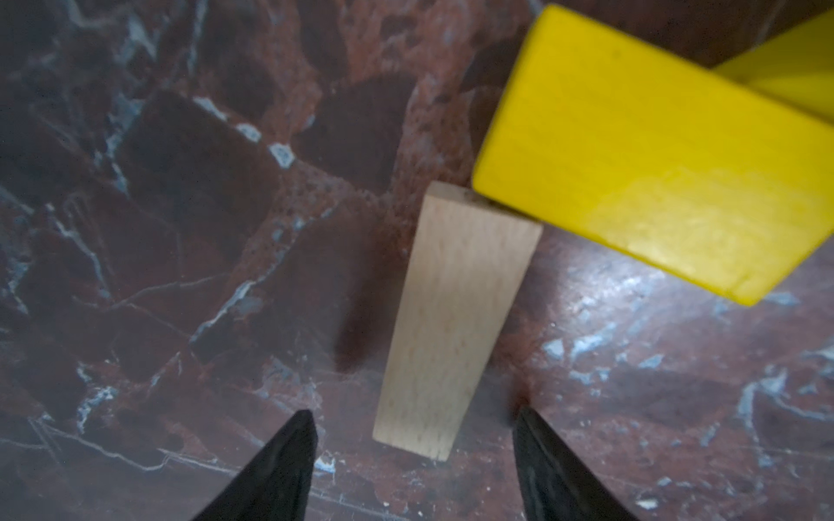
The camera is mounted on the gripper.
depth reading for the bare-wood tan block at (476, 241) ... 0.06 m
